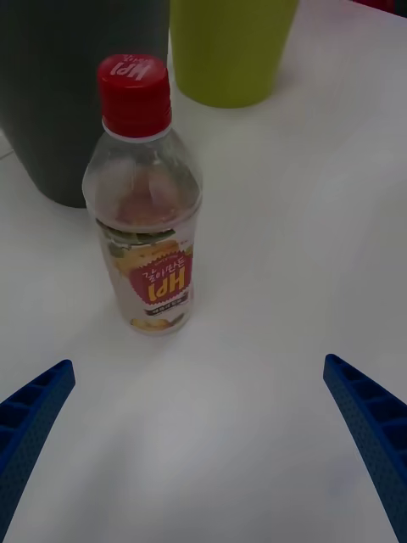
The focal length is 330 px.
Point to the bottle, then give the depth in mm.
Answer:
(148, 199), 167 mm

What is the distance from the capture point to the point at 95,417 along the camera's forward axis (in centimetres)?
25.9

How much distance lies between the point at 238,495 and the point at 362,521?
87 mm

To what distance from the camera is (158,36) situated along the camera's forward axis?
26.6cm

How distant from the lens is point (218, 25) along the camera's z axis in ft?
1.296

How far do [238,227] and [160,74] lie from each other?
239mm

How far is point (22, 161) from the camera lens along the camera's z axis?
341mm

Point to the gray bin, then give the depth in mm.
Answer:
(73, 84), 250 mm

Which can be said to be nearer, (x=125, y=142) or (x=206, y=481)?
(x=125, y=142)

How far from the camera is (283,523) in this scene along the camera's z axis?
0.228 m

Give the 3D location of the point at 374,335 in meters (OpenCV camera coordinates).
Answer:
(0.158, 0.057, 0.304)

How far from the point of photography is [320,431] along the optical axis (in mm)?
260

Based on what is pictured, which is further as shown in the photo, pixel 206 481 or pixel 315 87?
pixel 315 87

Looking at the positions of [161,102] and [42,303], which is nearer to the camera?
[161,102]

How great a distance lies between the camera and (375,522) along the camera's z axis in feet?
0.755

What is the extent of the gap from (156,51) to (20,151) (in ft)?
0.524

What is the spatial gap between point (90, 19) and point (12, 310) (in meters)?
0.242

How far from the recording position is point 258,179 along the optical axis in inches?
16.09

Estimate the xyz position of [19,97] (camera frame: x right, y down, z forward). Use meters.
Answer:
(-0.142, -0.137, 0.256)
